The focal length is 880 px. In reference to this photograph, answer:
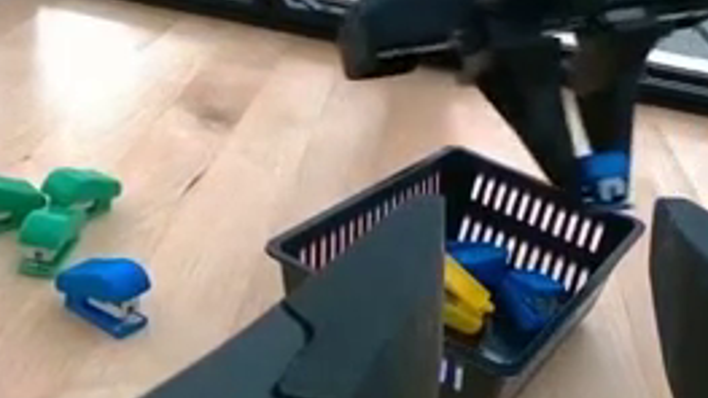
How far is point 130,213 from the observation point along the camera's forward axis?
0.464m

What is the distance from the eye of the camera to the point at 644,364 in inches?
16.13

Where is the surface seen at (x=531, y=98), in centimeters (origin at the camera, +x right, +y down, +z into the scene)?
(7.7, -4.3, 36.7)

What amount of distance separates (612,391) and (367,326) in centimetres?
34.4

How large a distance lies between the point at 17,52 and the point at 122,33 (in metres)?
0.087

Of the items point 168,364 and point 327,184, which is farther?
point 327,184

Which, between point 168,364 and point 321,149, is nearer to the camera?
point 168,364

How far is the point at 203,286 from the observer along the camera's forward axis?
417mm

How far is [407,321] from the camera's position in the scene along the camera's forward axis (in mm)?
78

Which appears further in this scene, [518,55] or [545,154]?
[545,154]

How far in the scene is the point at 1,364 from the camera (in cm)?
35.7

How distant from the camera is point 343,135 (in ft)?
1.925

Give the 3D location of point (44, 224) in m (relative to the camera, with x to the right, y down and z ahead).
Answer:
(-0.134, 0.010, 0.410)

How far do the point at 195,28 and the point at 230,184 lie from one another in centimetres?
25.9

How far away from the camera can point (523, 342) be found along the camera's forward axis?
15.99 inches

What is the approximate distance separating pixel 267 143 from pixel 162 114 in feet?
0.236

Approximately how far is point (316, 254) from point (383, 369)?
30.0cm

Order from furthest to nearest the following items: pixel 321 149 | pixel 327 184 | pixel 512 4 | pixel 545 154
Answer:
1. pixel 321 149
2. pixel 327 184
3. pixel 545 154
4. pixel 512 4

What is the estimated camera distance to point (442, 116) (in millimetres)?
643

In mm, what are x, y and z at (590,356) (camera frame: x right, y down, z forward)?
(112, 74, 411)

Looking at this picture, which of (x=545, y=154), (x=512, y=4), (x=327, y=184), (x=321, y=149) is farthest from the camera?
(x=321, y=149)

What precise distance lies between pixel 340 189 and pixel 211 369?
1.489 ft

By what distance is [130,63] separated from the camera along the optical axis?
63.6 cm
